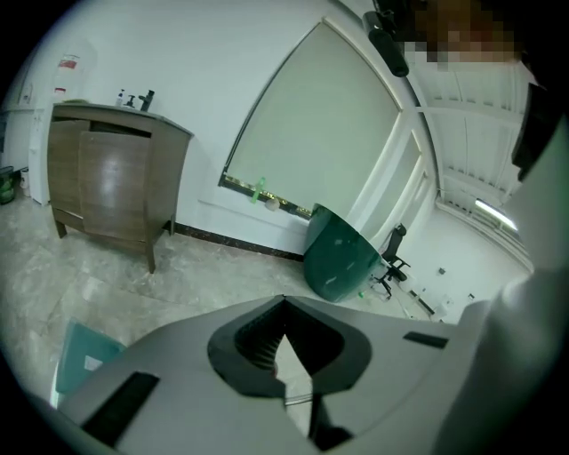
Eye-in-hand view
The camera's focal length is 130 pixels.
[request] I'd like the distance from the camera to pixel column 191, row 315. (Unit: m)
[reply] About 0.512 meters
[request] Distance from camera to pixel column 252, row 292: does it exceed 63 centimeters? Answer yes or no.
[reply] Yes
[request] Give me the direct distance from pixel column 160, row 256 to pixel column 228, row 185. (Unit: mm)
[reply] About 776 millimeters
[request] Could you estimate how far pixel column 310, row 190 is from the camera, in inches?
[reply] About 52.9 inches
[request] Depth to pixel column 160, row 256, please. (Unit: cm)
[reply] About 68.4 centimeters
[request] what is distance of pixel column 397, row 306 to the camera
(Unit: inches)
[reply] About 64.3 inches
